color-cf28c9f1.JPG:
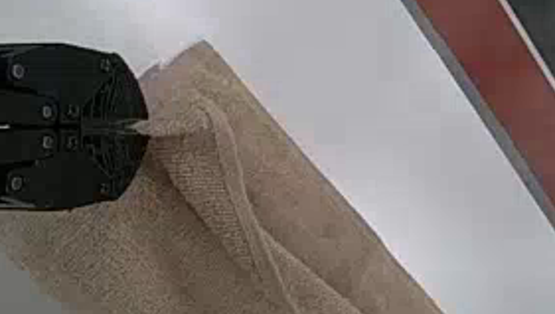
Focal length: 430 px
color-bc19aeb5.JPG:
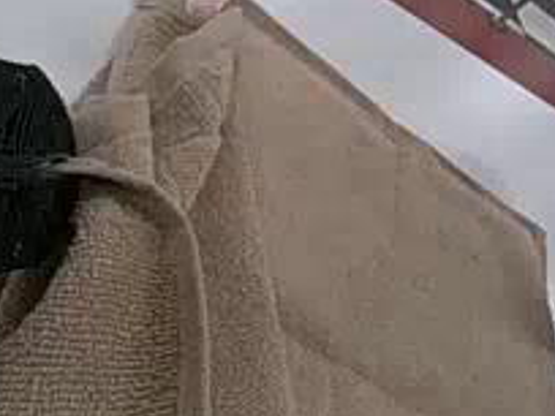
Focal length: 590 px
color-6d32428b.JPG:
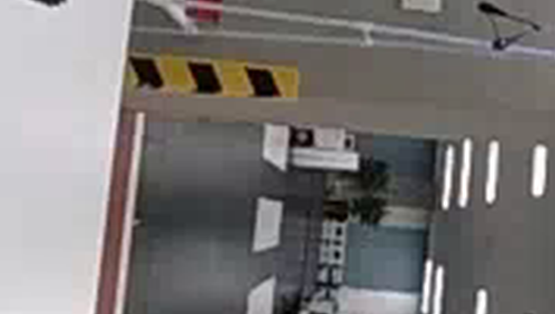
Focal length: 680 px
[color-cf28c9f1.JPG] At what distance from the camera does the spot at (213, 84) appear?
The camera is 301 mm from the spot at (213, 84).
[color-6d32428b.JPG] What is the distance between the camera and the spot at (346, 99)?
Around 2147 mm.
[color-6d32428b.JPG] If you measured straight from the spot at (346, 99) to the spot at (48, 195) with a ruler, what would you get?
Approximately 1681 mm.
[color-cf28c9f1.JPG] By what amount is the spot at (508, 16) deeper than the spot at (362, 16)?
Roughly 2179 mm.
